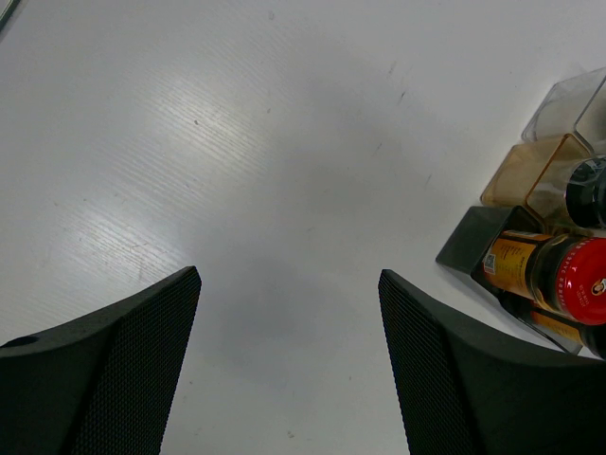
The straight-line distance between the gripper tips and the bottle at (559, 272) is 23.1cm.
